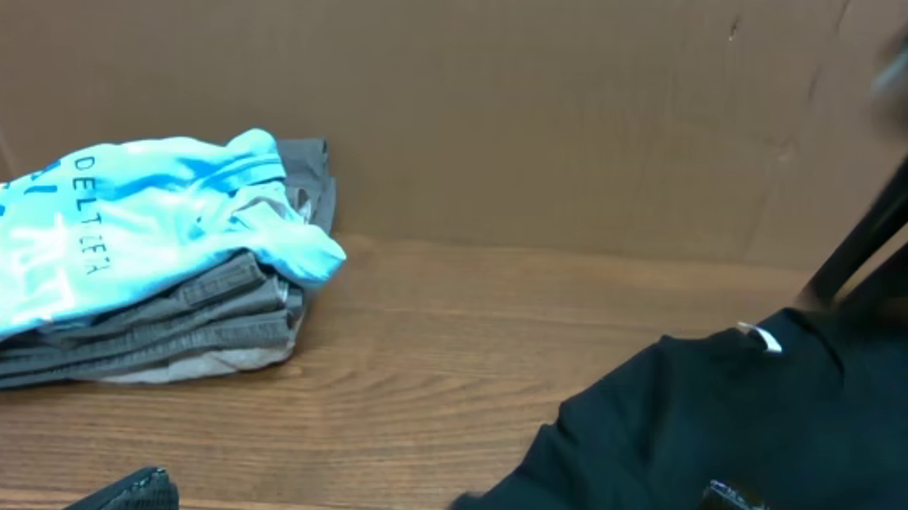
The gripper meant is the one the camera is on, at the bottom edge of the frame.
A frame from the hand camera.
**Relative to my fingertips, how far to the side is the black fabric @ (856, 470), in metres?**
0.25 m right

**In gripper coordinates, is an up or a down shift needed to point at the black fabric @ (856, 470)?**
down

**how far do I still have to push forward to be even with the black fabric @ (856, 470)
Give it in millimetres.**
183 mm

